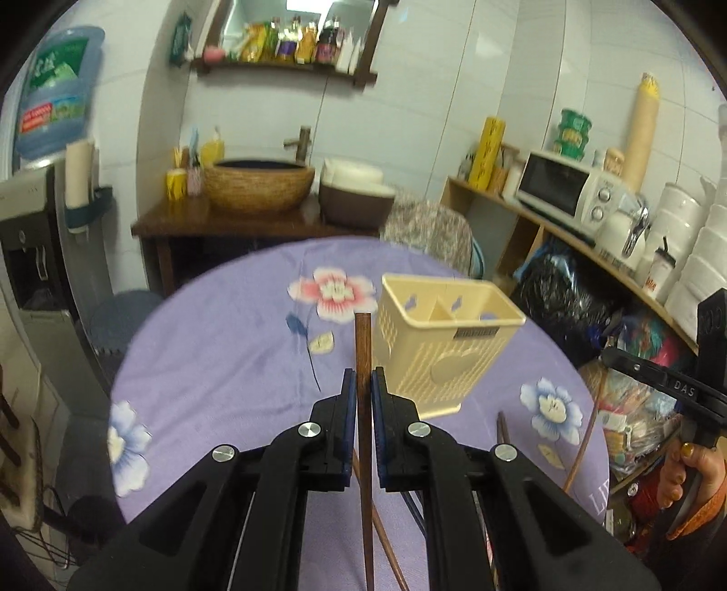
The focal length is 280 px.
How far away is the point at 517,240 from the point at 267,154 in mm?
1146

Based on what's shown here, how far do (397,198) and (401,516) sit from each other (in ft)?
3.168

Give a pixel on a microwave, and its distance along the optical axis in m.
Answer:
(564, 191), 0.759 m

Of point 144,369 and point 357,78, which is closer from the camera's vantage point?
point 144,369

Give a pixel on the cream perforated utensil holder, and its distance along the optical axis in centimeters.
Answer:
(448, 355), 23.9 centimeters

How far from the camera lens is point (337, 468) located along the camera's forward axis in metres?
0.065

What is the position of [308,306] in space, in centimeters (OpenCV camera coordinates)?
(-9.0, 0.2, 44.8)

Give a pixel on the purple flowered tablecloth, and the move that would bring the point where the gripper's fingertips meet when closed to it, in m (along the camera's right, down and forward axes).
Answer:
(236, 363), offset (-0.158, 0.038, 0.186)

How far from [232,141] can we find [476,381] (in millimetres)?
1193

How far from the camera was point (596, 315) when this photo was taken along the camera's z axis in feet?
2.077

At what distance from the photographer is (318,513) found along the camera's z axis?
197 mm

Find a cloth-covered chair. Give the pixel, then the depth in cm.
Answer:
(427,232), 87.5 cm

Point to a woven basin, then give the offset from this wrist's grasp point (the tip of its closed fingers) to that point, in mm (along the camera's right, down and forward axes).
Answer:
(258, 183), offset (-295, -373, 558)

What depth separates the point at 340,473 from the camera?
63 millimetres

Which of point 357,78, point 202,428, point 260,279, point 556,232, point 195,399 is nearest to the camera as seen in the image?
point 202,428

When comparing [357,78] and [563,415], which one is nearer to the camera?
[563,415]

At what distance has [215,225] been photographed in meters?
0.684

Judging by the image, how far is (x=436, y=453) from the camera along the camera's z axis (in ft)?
0.211

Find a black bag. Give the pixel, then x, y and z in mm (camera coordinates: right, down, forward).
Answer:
(554, 296), at (583, -27, 715)

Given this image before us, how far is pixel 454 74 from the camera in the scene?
3.101ft

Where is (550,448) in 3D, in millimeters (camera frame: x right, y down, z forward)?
(264, 202, 292)

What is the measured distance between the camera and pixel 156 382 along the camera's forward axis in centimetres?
25.5

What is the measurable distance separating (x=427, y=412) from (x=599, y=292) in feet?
2.482
